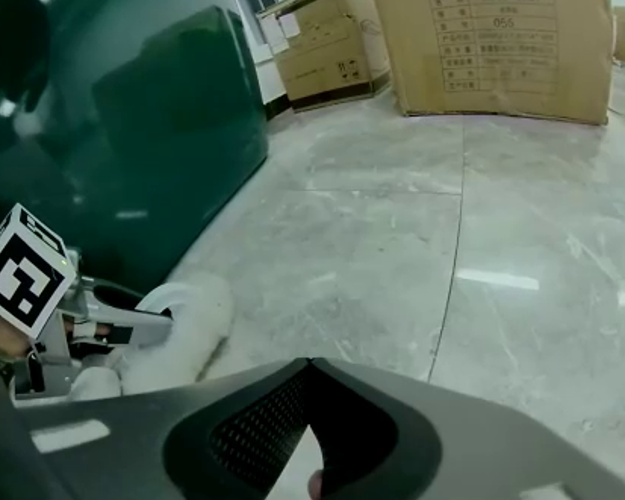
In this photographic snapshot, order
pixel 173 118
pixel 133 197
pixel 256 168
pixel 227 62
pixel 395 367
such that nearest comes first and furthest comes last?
1. pixel 395 367
2. pixel 133 197
3. pixel 173 118
4. pixel 227 62
5. pixel 256 168

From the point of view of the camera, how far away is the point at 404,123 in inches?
21.40

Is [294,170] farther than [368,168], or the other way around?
[294,170]

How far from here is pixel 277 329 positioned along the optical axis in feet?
0.80

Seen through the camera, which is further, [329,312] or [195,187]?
[195,187]

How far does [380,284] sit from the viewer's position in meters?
0.24

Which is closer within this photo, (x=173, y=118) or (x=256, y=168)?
(x=173, y=118)

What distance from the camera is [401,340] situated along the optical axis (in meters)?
0.19

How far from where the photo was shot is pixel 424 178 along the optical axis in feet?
1.14

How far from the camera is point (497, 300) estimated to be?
7.11 inches

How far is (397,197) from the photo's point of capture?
0.34m

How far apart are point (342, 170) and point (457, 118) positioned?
34.6 cm

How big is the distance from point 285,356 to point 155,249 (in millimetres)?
319

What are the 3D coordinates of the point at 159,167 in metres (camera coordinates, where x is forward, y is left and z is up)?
(0.354, 0.271, 0.148)

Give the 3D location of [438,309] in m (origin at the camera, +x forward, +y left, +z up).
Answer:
(0.199, -0.119, -0.056)

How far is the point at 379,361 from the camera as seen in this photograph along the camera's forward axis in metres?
0.19

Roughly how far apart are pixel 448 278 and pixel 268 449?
8.64 inches

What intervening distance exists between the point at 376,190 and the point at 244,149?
0.37 metres

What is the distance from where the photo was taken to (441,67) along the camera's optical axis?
428 millimetres

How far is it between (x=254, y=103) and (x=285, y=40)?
60.6 centimetres

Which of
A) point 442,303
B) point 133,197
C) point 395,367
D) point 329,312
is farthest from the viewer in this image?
point 133,197

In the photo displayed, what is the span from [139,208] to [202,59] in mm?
331

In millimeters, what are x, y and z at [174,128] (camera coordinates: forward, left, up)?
(363, 256, 228)
